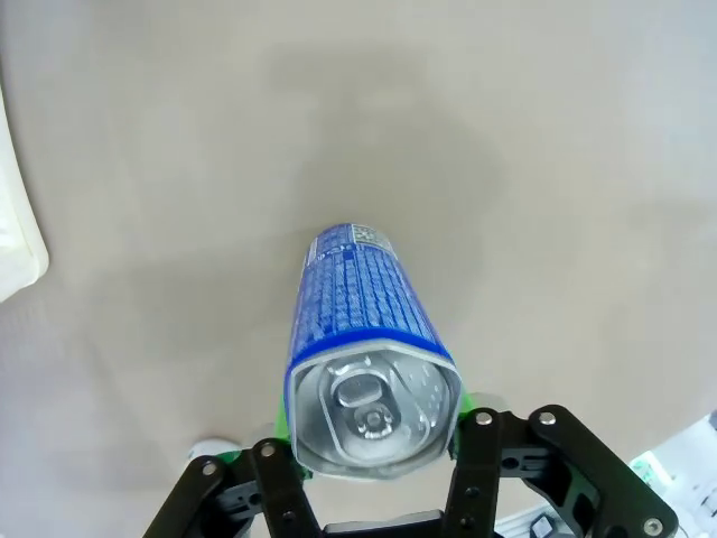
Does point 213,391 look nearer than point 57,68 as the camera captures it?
No

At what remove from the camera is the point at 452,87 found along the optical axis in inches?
7.83

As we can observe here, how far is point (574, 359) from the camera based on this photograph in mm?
274

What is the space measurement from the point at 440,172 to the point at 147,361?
0.713 ft

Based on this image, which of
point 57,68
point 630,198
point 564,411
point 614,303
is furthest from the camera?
point 614,303

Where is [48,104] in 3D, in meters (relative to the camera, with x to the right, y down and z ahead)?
(-0.182, -0.100, 0.172)

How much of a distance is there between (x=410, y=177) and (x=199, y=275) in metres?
0.131

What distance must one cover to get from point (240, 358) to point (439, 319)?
127 millimetres

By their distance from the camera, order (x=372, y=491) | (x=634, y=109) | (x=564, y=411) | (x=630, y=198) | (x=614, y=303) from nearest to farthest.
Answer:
(x=564, y=411) < (x=634, y=109) < (x=630, y=198) < (x=614, y=303) < (x=372, y=491)

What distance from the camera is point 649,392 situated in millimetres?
305

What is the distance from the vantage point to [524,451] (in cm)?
9.8

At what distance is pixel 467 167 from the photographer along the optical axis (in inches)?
8.49

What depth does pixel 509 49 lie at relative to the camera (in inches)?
7.59

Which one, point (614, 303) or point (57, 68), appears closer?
point (57, 68)

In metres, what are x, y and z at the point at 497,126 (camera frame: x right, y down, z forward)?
(0.078, -0.084, 0.209)

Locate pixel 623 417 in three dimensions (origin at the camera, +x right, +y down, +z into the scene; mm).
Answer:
(251, 134, 311)

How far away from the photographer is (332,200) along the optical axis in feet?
0.704

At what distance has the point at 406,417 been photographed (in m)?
0.108

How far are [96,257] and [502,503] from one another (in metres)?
0.393

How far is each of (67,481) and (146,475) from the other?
101mm

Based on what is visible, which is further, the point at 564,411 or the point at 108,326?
the point at 108,326

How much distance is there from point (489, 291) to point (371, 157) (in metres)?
0.110

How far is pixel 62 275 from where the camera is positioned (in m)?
0.210
